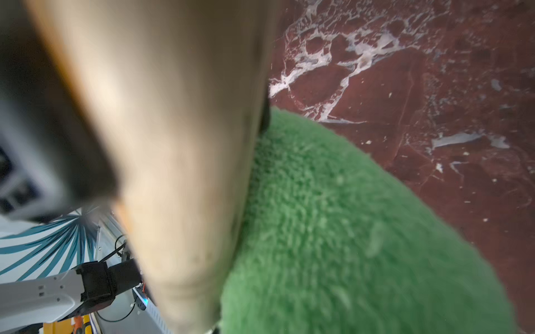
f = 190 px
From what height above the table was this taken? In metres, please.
0.248 meters
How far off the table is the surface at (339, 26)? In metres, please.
0.000 meters
